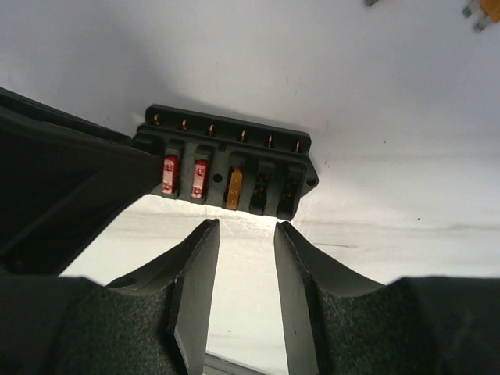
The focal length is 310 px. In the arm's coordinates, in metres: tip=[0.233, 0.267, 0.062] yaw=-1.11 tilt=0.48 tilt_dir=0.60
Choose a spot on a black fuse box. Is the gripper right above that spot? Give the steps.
Black fuse box: pixel (226, 163)
Going straight down, the gripper lands at: (246, 199)
Gap right in the picture ~ -0.010 m
Gap up in the picture ~ 0.022 m
Picture right, in the arm's axes = (cos(yaw), sin(yaw)) = (cos(-1.11), sin(-1.11)) = (0.445, -0.896)
Picture up, in the arm's axes = (-sin(yaw), cos(yaw)) = (0.896, 0.445)
Move = gap right * picture right + gap up * picture up = -0.010 * (0.445, -0.896) + 0.022 * (0.896, 0.445) = (0.015, 0.019) m
New position = tip + move = (0.233, 0.267) + (0.015, 0.019) = (0.248, 0.286) m
Length of the move = sqrt(0.015**2 + 0.019**2) = 0.024 m
Lined up (within 0.02 m)? 0.024 >= 0.02, so no
